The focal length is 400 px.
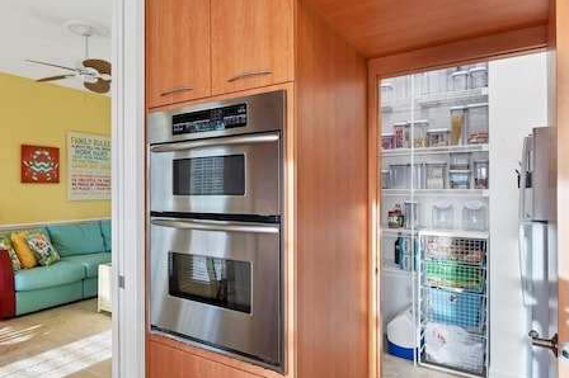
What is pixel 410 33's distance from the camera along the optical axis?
1.84m

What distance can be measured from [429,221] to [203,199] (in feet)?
7.64

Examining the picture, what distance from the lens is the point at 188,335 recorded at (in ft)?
5.36

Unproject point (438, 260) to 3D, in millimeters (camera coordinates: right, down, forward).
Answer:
(1107, 521, 3050)

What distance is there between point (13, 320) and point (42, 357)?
3.73ft

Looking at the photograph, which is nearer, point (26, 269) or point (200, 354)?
point (200, 354)

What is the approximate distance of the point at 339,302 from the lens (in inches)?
70.7

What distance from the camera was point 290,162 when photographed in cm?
140

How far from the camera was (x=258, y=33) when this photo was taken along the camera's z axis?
1.46m

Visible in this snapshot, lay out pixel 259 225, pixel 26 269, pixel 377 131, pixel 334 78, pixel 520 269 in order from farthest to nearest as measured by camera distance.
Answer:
pixel 26 269
pixel 520 269
pixel 377 131
pixel 334 78
pixel 259 225

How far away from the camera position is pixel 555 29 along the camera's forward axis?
1123 mm

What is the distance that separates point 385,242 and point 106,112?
4458 mm

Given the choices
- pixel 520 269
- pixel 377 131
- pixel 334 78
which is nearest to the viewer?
pixel 334 78

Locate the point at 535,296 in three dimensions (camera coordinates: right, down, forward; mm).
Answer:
(1259, 543, 2178)

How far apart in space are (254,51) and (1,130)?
4380mm

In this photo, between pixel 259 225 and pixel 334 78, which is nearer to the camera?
pixel 259 225

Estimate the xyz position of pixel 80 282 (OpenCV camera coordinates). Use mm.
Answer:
(-2353, 1075, 4398)

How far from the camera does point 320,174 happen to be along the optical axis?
1.60 meters

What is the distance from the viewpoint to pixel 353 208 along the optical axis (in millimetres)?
1977

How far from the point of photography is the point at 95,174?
5.55m

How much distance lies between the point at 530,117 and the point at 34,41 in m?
4.09

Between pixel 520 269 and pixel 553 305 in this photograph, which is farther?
pixel 520 269

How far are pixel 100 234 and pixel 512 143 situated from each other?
15.4ft
